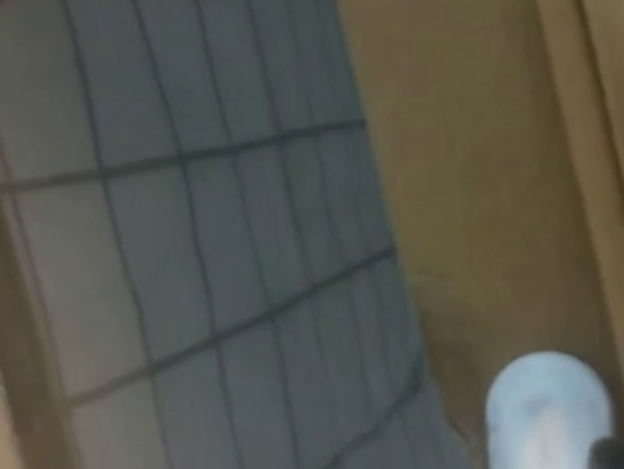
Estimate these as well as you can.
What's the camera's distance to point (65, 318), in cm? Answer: 20.2 cm
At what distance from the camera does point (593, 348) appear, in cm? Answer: 14.2 cm
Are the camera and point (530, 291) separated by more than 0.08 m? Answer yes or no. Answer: yes
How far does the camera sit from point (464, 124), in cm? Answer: 14.7 cm
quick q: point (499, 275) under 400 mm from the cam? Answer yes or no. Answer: yes
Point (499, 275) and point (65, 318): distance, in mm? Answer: 85 mm
